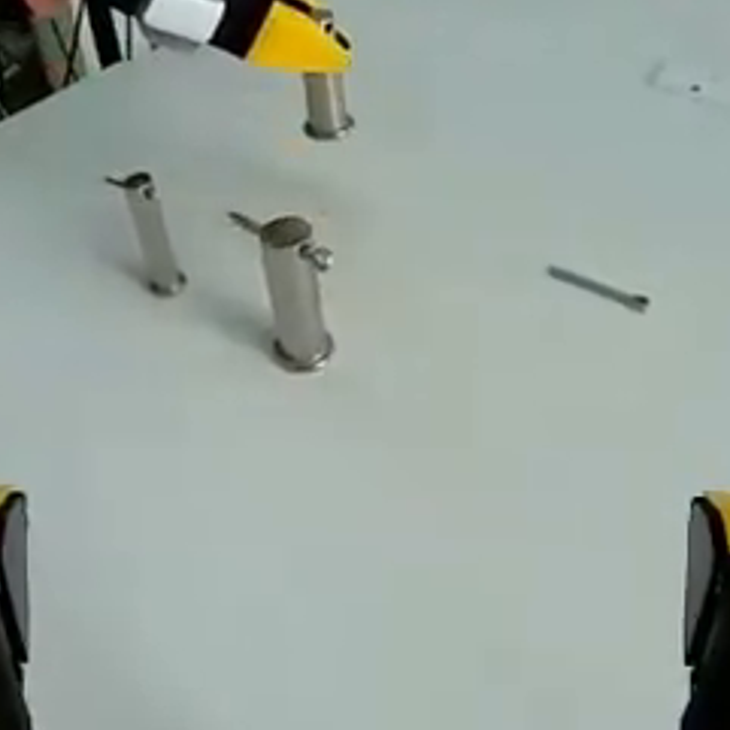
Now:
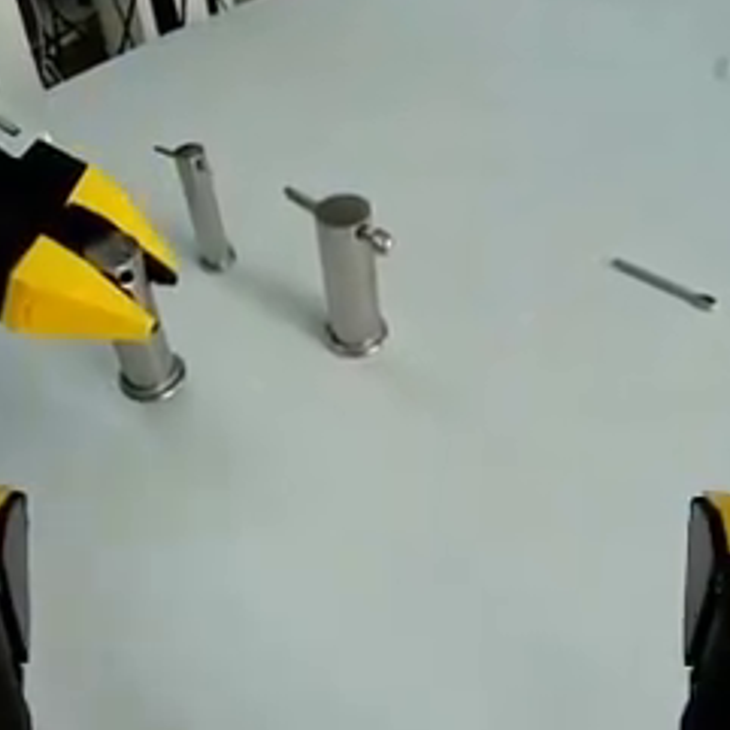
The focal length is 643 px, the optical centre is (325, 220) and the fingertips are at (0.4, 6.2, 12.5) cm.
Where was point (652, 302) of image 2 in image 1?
[590, 306]
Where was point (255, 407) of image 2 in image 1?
[213, 423]
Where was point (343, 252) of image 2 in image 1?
[287, 272]
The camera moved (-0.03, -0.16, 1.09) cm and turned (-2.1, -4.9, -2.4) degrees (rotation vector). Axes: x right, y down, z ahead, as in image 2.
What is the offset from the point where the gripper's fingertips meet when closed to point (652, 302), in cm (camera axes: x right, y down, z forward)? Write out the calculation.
In image 1: (590, 306)
Lens distortion: too large to triangulate
Depth by eye ≈ 25.3 cm
Right of the camera ≈ 14.2 cm
Down from the camera ≈ 3.6 cm
Offset = (right, down, depth) − fingertips = (14.2, 3.6, 25.3) − (0.4, 6.2, 12.5) = (13.8, -2.6, 12.8) cm
Is that point where the fingertips would close? no
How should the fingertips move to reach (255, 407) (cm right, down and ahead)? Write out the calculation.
In image 1: (213, 423)
Lens distortion: too large to triangulate
Depth by eye ≈ 23.6 cm
Right of the camera ≈ -2.7 cm
Down from the camera ≈ 7.1 cm
Offset = (right, down, depth) − fingertips = (-2.7, 7.1, 23.6) − (0.4, 6.2, 12.5) = (-3.1, 0.9, 11.1) cm
Is that point where the fingertips would close? no
